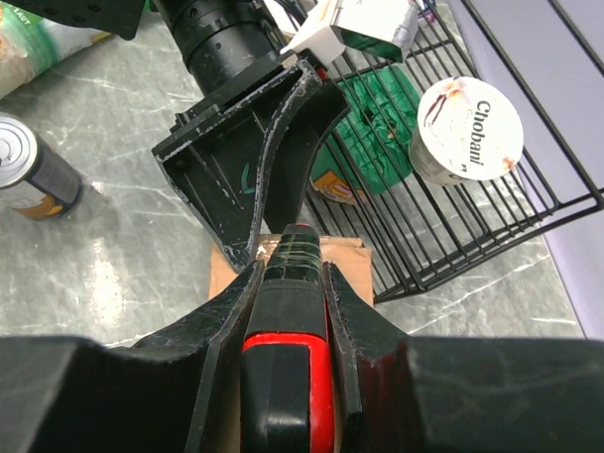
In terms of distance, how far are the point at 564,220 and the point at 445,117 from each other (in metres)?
0.122

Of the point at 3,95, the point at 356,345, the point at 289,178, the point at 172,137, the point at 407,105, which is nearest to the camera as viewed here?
the point at 356,345

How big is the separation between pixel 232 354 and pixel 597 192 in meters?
0.287

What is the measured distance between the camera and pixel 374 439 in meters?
0.054

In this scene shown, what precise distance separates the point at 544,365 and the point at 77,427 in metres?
0.042

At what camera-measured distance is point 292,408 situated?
7.6cm

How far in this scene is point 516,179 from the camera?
0.532m

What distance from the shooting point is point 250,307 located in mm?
107

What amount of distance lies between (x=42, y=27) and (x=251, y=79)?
1.153ft

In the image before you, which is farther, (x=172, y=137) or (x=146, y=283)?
(x=146, y=283)

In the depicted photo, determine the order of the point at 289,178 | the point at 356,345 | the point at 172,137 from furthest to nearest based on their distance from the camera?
1. the point at 289,178
2. the point at 172,137
3. the point at 356,345

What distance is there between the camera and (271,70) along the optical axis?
21.3 cm

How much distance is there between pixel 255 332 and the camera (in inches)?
3.64

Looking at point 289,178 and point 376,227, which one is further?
point 376,227

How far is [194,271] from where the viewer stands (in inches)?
17.70

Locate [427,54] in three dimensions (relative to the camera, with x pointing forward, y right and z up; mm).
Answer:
(574, 188, 258)

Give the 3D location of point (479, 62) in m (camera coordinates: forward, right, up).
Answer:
(0.601, 0.278, 0.257)

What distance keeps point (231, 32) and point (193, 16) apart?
0.081 feet

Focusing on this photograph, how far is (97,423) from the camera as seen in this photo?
3.9 centimetres

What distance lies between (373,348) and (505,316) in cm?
49.8

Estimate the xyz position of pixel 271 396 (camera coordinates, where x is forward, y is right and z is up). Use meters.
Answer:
(0.078, -0.006, -0.034)

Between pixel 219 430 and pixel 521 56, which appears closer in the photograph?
pixel 219 430

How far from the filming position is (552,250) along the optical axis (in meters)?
0.529
